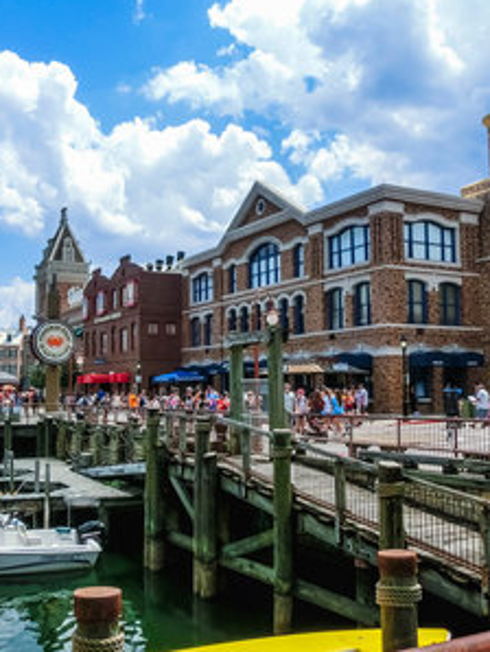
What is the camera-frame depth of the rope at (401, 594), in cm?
545.3
